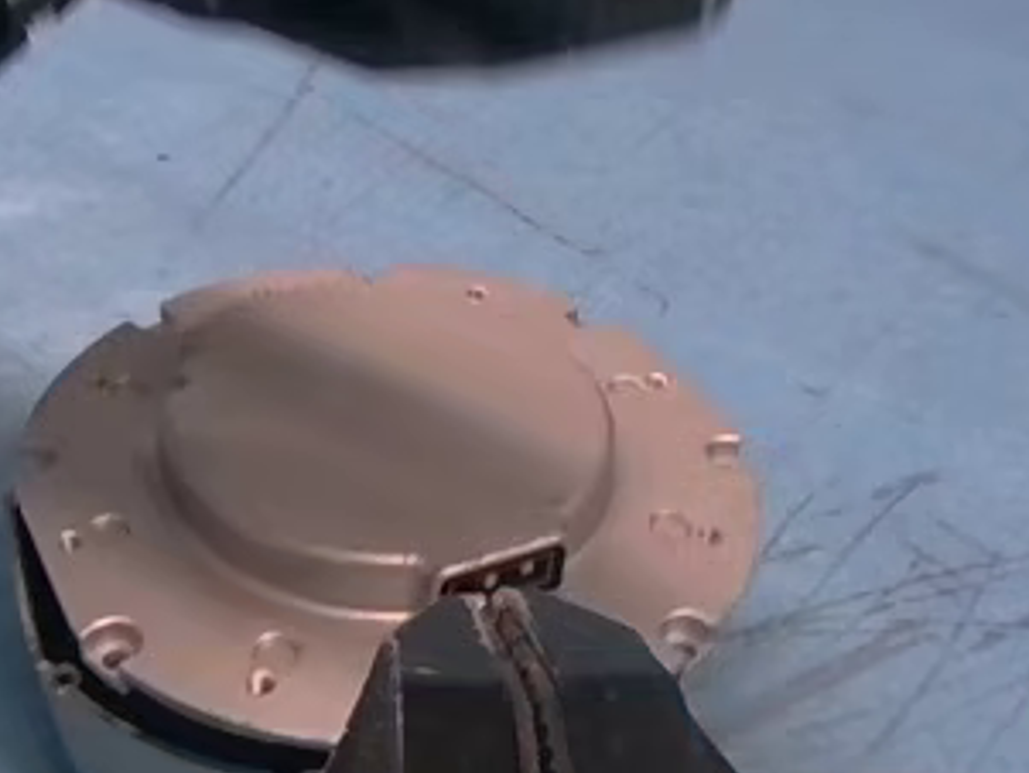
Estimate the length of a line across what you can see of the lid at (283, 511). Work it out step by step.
Actual size ≈ 9.4 cm
Edges: (41, 563), (727, 418)
Size in pixels = √((727 − 41)² + (563 − 418)²) = 701 px
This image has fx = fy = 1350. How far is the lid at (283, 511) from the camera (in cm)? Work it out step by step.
Depth = focal length × actual size ÷ size in pixels = 1350 × 9.4 ÷ 701 = 18.1 cm
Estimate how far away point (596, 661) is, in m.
0.081
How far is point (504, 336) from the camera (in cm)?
18.3
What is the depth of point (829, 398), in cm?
24.9
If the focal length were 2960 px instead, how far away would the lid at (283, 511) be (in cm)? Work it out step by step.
Depth = focal length × actual size ÷ size in pixels = 2960 × 9.4 ÷ 701 = 39.7 cm
